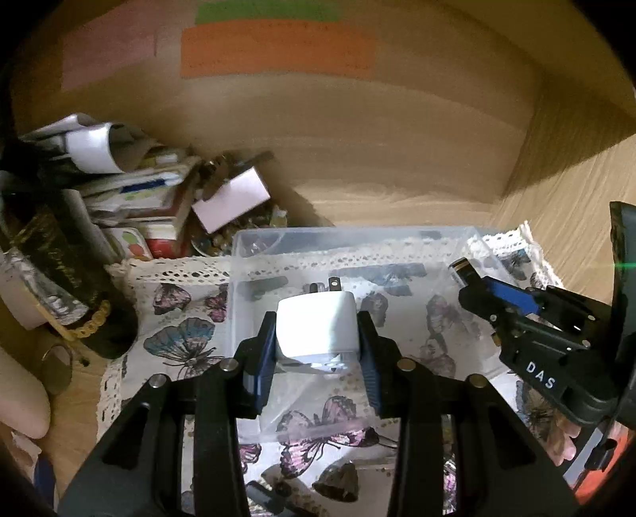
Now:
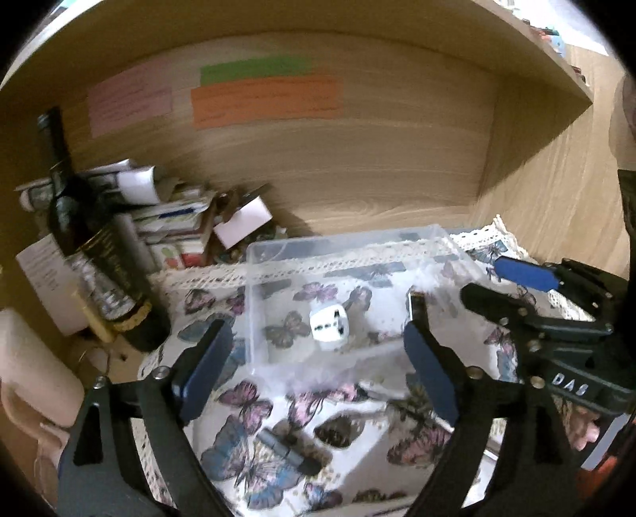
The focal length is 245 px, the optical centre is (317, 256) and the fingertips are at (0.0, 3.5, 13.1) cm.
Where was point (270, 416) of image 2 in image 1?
[258, 461]
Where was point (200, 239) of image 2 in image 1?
[172, 221]
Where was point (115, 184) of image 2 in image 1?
[64, 149]
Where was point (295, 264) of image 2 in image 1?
[294, 258]
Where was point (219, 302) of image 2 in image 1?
[196, 302]
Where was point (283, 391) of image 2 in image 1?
[274, 431]
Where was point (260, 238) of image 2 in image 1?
[251, 223]
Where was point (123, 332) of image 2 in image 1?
[79, 338]
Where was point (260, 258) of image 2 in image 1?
[251, 250]
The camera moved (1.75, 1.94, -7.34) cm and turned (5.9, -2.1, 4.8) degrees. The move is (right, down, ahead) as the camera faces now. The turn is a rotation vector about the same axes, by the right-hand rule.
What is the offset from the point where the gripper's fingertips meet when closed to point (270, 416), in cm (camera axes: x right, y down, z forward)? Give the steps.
In image 1: (258, 461)
Lens distortion: too large to triangulate
Estimated depth: about 18.9 cm
Right of the camera: about -4.4 cm
Down from the camera: about 14.9 cm
From the fingertips = (right, down, depth) - fingertips = (-4.4, 14.9, 18.9) - (0.0, 3.5, 13.1) = (-4.4, 11.4, 5.8) cm
If I closed now, would that point be between the fingertips? no
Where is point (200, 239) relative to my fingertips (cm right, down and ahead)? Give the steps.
In image 1: (172, 221)
Lens distortion: large, but it mostly cancels out here
With the camera's turn undone = (172, 221) rotated by (-5.9, 2.1, -4.8) degrees = (183, 258)
Disparity in y = 258 - 239 = 19 px
Pixels from centre = 258 - 256 = 2 px
Depth = (focal length * move down - pixels from centre * move ahead) / disparity = (245 * 1.94 - 2 * (-7.34)) / 19 = (475.3 - (-14.68)) / 19 = 489.98 / 19 = 25.8 cm
Right of the camera: about -13.5 cm
Down from the camera: about -2.0 cm
From the fingertips = (right, down, depth) - fingertips = (-13.5, -2.0, 25.8) - (0.0, 3.5, 13.1) = (-13.5, -5.5, 12.7) cm
If I closed now, would that point be between the fingertips? no
